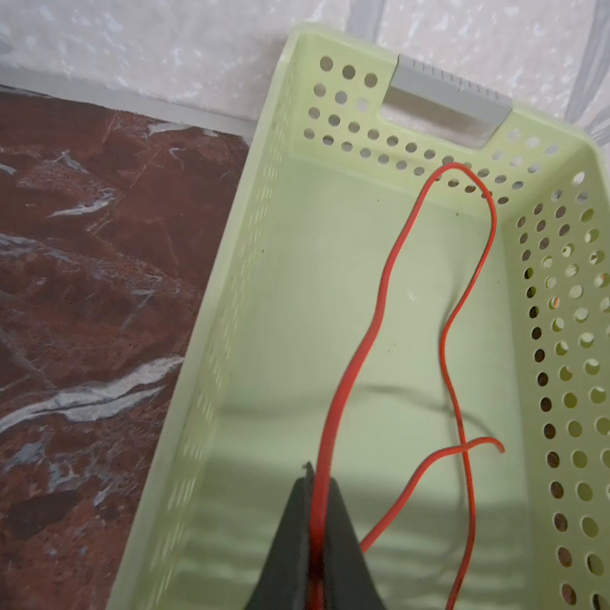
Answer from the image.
(1) Is the marble near [27, 217] higher or lower than the gripper's aim point in the wrist camera, and by what distance?
Solution: Up by 1.6 inches.
(2) Along the line the hand is pointing, how far ahead of the fingertips does the pale green perforated plastic basket near [586, 496] lie?
Solution: 2.1 inches.
(3) Which way to the pale green perforated plastic basket near [586, 496] from the tool tip, left or right?
Solution: Right.
(4) What distance along the pointing axis separates the jaws from the marble near [27, 217]?
Solution: 5.6 inches.
(5) Could you work out how far sideways the hand has to go to line up with the marble near [27, 217]?
Solution: Left by 6.6 inches.
